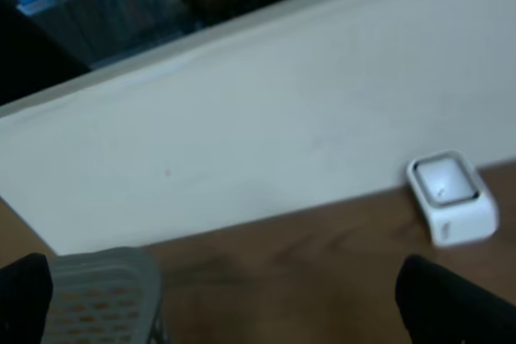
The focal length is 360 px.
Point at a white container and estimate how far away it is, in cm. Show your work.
Location: (453, 194)
Edge pixels: (437, 154), (471, 240)
Span in the image = √((471 − 437)² + (240 − 154)²) = 92 px
Actual span ≈ 13.7 cm
Distance from the camera = focal length × actual span ÷ span in the image = 360 × 13.7 ÷ 92 = 53.6 cm
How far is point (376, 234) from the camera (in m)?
0.603
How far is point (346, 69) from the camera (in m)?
0.540
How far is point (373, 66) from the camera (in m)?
0.535
